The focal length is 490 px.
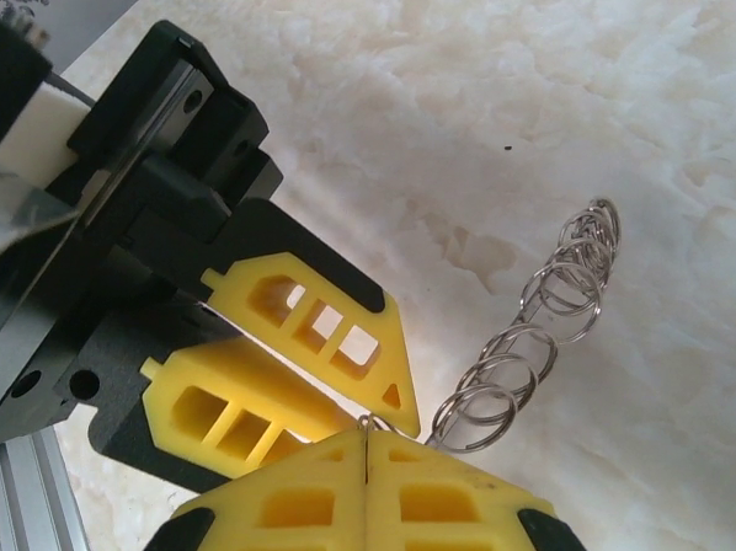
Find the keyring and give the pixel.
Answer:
[532, 330]

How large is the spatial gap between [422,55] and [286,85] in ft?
0.365

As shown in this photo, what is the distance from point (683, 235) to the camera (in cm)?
22.5

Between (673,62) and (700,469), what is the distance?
0.209 metres

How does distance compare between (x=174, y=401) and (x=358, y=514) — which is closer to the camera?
(x=358, y=514)

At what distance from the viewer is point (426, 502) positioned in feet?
0.238

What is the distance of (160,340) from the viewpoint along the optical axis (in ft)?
0.334

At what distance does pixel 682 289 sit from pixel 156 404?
0.722 feet

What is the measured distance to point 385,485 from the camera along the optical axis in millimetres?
71

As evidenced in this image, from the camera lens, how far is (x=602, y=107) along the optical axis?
267mm

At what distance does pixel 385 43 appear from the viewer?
0.353m

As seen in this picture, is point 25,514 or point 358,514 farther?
point 25,514

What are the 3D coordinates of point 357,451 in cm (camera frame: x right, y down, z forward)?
(-0.2, 2.9, 8.1)

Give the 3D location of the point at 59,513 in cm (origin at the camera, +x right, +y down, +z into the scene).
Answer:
(-19.2, 14.8, 29.8)

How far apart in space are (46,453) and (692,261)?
15.72 inches

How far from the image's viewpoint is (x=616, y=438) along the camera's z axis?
0.204 metres

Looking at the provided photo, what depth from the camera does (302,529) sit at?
0.200ft

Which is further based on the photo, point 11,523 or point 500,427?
point 11,523
